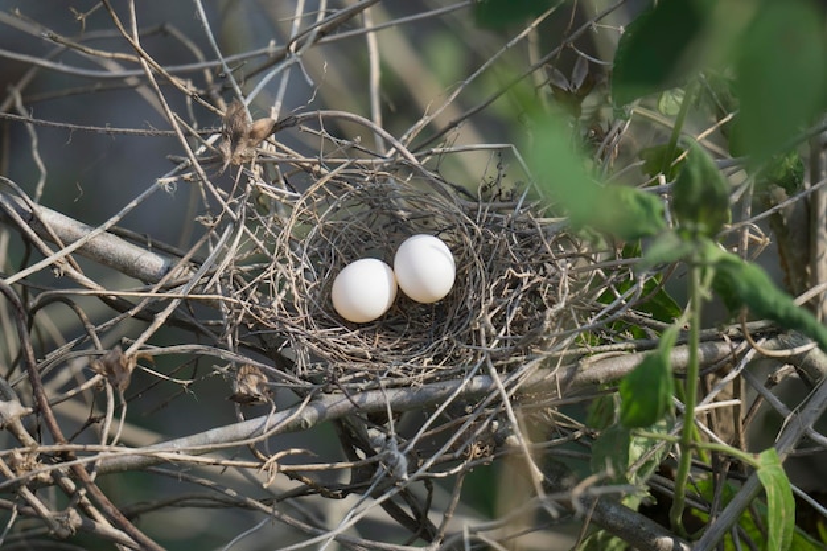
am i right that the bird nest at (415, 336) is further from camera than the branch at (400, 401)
yes
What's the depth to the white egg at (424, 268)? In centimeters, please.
59.2
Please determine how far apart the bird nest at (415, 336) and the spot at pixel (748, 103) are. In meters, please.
0.293
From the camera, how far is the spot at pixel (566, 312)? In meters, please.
0.544
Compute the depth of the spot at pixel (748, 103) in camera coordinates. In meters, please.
0.332
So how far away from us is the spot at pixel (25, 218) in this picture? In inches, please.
22.0
